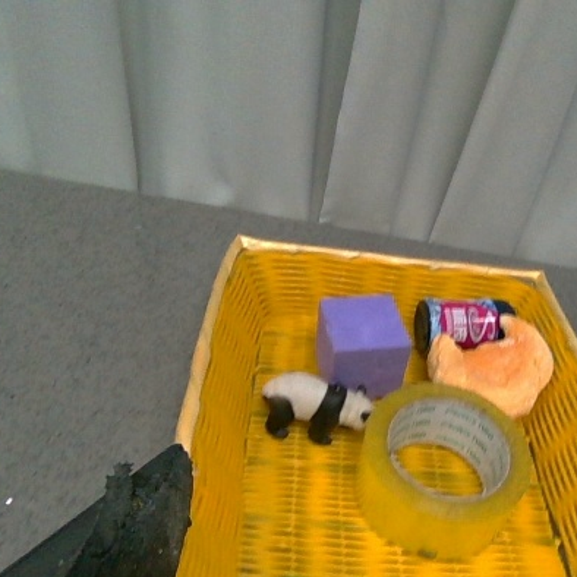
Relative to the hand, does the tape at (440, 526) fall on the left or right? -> The answer is right.
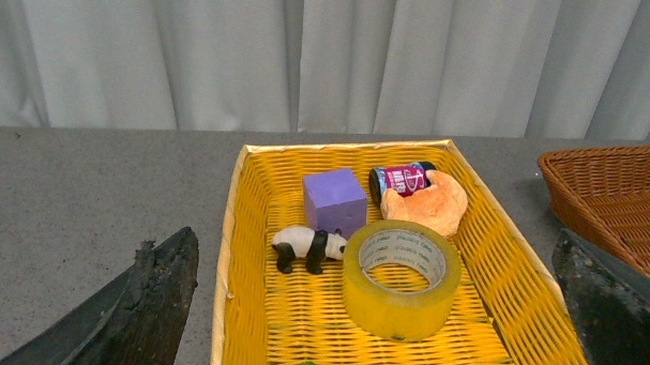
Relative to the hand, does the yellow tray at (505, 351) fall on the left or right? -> The answer is right.
